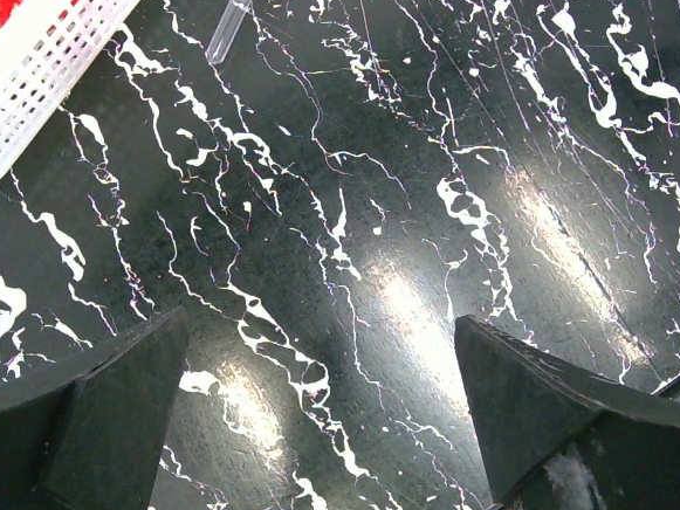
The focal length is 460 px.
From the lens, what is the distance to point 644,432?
6.3 cm

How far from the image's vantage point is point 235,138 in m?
0.32

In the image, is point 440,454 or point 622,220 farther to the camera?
point 622,220

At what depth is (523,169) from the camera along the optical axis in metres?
0.33

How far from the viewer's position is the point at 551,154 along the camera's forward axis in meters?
0.33

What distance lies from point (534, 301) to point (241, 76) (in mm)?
257

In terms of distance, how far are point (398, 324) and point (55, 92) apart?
0.906 feet

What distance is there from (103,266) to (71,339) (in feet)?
0.17

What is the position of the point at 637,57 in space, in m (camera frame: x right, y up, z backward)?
(0.219, 0.145, -0.339)

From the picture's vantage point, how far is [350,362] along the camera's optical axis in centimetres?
30.4

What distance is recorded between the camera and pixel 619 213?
0.33 m

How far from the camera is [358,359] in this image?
0.30 metres

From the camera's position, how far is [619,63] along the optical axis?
33.8cm

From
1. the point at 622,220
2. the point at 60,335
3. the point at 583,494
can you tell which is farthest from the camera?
the point at 622,220

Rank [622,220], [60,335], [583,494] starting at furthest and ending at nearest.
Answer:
[622,220], [60,335], [583,494]

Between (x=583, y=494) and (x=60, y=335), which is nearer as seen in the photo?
(x=583, y=494)

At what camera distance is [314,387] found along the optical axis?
301mm

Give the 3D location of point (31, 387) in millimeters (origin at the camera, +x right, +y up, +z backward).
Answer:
(-55, -24, -79)

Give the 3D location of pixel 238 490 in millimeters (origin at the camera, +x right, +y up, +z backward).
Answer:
(-66, -154, -291)

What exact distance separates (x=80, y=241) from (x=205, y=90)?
0.14 m

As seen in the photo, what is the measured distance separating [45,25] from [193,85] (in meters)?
0.10

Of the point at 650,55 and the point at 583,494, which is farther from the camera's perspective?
the point at 650,55

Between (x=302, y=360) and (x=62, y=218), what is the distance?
189mm
